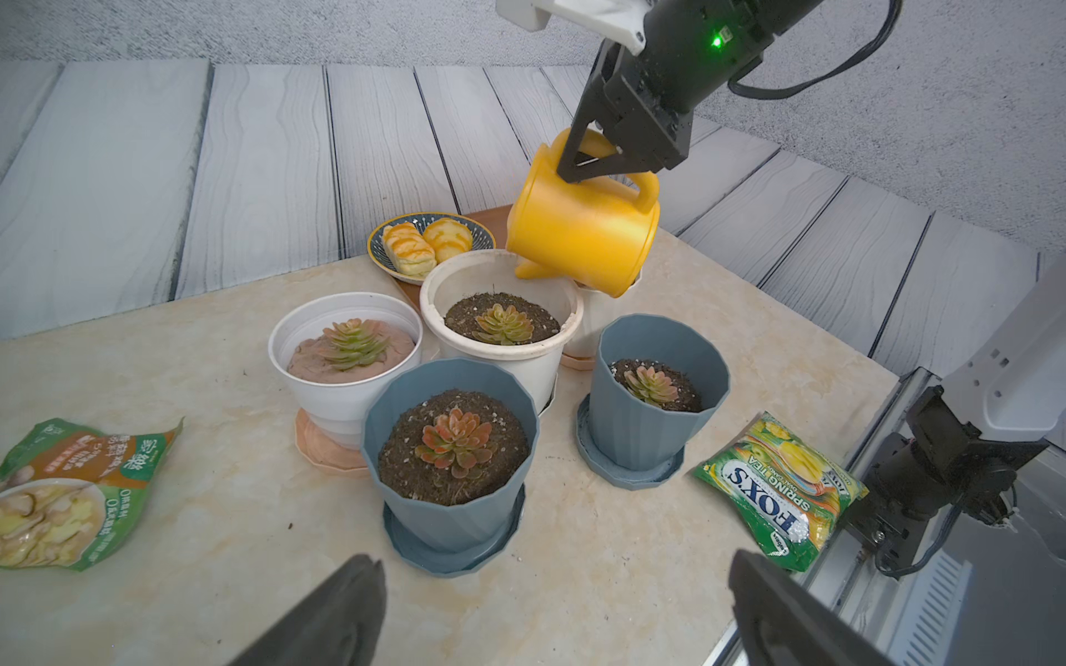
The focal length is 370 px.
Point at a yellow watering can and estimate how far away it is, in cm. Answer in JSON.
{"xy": [583, 231], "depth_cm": 31.9}
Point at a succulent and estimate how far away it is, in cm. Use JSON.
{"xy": [502, 324], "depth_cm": 38.2}
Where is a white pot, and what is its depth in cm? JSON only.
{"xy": [538, 370], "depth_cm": 36.4}
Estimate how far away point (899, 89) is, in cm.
58.8
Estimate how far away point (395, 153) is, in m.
0.608
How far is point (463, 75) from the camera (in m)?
0.641
